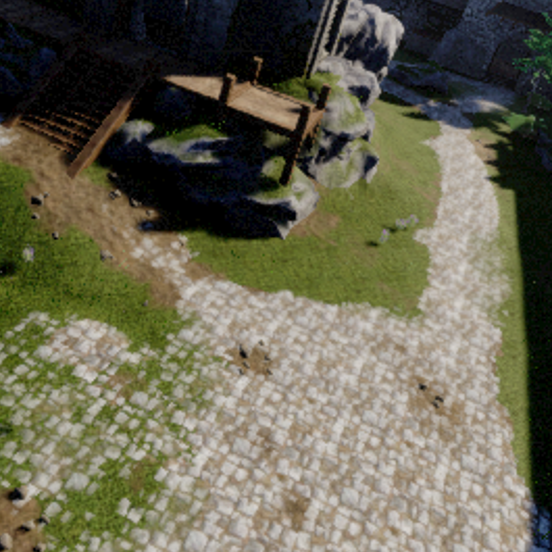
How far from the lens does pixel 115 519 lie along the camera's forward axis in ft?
46.6

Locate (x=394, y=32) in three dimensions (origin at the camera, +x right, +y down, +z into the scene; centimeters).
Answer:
(634, -1307, 3435)

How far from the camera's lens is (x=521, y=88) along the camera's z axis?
55394 millimetres

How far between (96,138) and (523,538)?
1699cm

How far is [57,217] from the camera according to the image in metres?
20.2

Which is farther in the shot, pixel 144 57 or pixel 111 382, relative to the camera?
pixel 144 57

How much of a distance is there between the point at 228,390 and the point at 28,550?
20.5ft

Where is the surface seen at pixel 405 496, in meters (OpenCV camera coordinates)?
(3.10, 5.19, 16.82)

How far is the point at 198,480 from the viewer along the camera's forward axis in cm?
1553

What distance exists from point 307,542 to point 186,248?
1049 cm

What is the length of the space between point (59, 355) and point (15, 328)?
57.9 inches

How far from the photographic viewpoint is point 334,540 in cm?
1530

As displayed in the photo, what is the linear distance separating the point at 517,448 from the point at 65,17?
23.0 metres

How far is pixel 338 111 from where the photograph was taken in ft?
90.1

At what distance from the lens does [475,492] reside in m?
17.6

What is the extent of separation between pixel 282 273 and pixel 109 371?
25.1ft

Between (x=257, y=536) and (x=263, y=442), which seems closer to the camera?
(x=257, y=536)

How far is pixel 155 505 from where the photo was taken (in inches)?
580

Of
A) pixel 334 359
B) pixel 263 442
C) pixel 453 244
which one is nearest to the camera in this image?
pixel 263 442

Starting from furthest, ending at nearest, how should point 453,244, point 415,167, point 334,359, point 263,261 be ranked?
point 415,167, point 453,244, point 263,261, point 334,359

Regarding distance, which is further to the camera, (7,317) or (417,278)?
(417,278)

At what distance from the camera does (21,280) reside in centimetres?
1885

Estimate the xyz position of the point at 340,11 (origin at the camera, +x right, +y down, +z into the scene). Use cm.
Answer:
(300, -1229, 2963)
